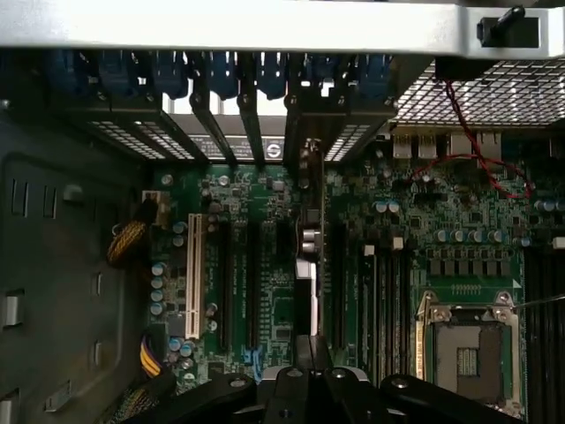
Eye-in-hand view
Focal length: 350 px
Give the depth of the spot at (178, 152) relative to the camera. Roughly 224 mm.
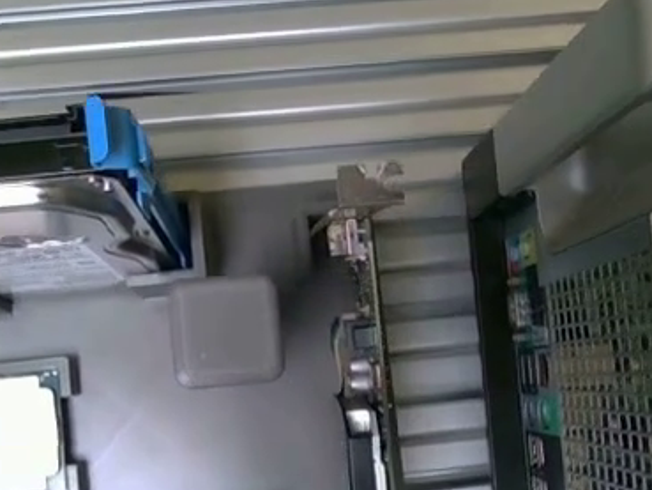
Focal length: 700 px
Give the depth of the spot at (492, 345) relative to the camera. Roughly 316 mm.
